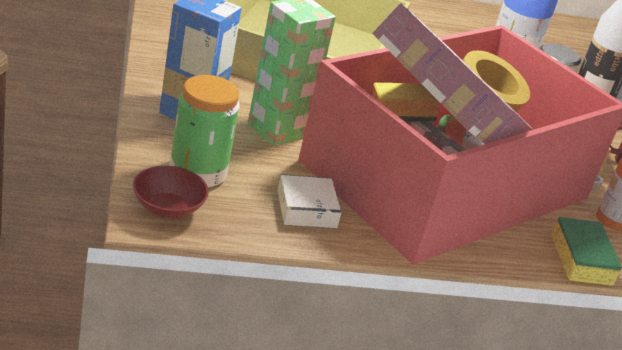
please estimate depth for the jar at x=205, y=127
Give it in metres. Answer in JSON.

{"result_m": 1.32}

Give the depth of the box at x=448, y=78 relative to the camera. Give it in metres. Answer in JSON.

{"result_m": 1.29}

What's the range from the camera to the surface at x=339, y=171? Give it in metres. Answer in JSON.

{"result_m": 1.42}

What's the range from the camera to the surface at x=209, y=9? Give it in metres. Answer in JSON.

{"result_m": 1.43}

